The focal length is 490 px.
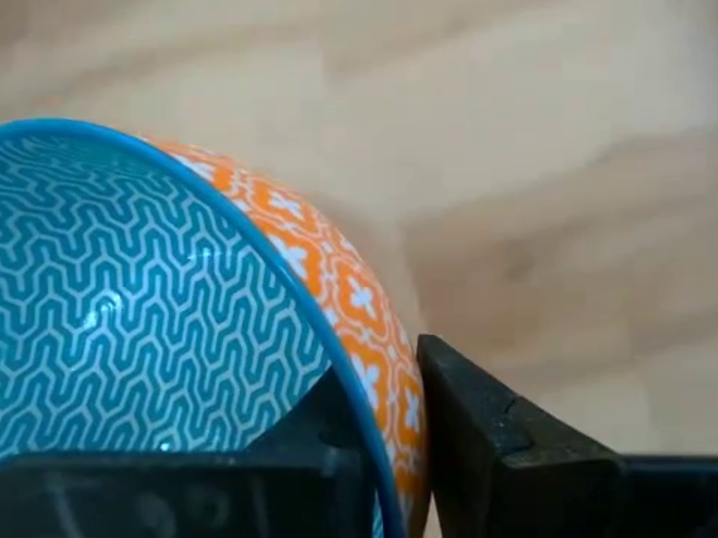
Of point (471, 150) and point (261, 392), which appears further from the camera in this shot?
point (471, 150)

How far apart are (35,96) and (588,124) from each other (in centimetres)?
18.0

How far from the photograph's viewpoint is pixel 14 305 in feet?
0.357

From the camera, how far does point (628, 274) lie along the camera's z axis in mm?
137

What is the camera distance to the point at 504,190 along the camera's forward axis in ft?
0.465

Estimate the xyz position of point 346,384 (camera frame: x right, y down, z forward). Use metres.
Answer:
(-0.002, 0.016, 0.065)

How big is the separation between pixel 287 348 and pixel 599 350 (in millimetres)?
90

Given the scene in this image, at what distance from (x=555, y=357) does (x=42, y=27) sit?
19.9cm

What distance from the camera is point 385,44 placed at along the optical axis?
145 mm

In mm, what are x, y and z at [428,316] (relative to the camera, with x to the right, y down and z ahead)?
(21, 14, 146)

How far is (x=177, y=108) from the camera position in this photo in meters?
0.156

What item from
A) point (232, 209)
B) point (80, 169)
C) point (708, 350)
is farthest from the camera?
point (708, 350)

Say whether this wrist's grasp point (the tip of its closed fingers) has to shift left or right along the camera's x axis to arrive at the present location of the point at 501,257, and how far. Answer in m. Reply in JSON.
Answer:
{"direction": "right", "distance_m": 0.032}

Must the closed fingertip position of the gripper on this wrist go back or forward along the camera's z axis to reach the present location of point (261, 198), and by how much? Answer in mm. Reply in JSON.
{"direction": "back", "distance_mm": 34}

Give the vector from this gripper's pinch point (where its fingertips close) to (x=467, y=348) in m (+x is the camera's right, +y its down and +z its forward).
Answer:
(0.023, 0.004, 0.035)

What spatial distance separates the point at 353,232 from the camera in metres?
0.149

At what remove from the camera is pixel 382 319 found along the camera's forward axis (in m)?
0.078

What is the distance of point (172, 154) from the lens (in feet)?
0.234

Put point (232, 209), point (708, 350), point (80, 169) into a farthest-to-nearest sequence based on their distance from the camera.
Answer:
point (708, 350)
point (80, 169)
point (232, 209)

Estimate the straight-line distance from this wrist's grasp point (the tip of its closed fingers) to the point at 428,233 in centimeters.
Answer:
4.8

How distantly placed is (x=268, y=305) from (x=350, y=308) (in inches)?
1.69

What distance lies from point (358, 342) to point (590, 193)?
0.331ft

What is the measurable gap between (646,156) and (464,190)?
1.99 inches

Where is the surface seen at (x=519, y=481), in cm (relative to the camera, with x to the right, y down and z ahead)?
(1.8, 2.4, 5.5)

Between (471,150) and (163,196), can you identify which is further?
(471,150)

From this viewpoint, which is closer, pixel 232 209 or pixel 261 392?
pixel 232 209

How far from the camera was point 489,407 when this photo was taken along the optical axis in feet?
0.229
